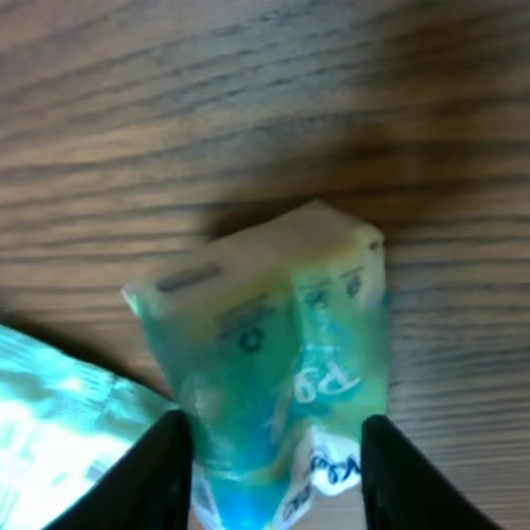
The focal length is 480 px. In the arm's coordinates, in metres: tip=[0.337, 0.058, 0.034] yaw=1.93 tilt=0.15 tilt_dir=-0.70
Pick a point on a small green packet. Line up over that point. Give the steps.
Small green packet: pixel (37, 418)
Spot straight below the gripper: (286, 438)
Error right in the picture: about -0.075 m
Error up in the picture: about -0.029 m, after correcting for the viewing angle (in raw pixels, the point is above the landing spot)
Picture right, in the arm's axes = (cos(yaw), sin(yaw)) = (cos(1.93), sin(1.93)) = (-0.352, 0.936)
Picture up, in the arm's axes = (-sin(yaw), cos(yaw)) = (-0.936, -0.352)
Move = error right * picture right + error up * picture up = -0.075 * (-0.352, 0.936) + (-0.029) * (-0.936, -0.352) = (0.054, -0.060) m
New position = tip + move = (0.337, 0.058) + (0.054, -0.060) = (0.391, -0.002) m
Length of the move = sqrt(0.054^2 + (-0.060)^2) = 0.081 m
Lined up to begin with (within 0.02 m)? 0.081 >= 0.02, so no
